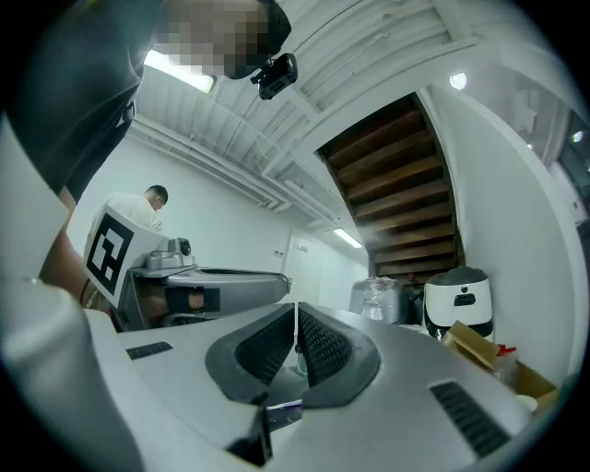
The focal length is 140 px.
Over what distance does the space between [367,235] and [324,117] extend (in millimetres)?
1561

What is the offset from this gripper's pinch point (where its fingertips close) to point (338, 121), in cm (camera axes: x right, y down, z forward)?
(40.3, -111.5, 95.3)

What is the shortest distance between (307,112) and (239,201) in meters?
1.608

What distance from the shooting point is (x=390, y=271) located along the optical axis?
185.1cm

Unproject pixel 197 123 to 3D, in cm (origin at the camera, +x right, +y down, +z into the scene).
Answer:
(-131.3, -147.5, 132.3)

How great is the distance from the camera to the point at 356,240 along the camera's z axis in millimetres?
3072

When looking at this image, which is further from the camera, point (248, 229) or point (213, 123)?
point (248, 229)

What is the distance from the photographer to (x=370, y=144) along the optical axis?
3.999ft

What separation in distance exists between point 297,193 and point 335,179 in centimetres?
68.0

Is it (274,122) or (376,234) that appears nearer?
(274,122)

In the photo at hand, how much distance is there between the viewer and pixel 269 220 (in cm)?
244.0

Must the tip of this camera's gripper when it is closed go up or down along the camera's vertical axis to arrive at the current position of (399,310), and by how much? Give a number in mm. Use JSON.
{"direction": "down", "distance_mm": 597}

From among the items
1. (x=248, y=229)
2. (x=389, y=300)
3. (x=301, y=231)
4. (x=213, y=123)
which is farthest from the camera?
(x=301, y=231)

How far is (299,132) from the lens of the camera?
126.0 centimetres

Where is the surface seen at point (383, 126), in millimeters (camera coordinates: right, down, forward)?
(846, -1055, 1024)

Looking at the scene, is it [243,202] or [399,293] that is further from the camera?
[243,202]

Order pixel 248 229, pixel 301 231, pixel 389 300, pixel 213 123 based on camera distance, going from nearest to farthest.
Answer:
pixel 389 300 → pixel 213 123 → pixel 248 229 → pixel 301 231

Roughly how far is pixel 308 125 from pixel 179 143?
5.416 feet

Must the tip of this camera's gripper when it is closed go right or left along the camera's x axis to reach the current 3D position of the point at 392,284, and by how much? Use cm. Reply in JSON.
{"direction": "right", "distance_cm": 86.1}

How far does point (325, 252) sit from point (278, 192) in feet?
6.078

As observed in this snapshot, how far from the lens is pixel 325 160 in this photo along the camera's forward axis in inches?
60.08

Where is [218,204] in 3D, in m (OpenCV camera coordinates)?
(-1.163, -0.457, 1.909)

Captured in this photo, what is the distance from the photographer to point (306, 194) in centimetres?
202.3

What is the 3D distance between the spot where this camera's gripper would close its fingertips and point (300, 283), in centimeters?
263.3

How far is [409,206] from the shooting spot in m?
1.342

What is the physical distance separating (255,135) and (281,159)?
505 millimetres

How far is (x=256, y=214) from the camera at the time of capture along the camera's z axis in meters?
2.299
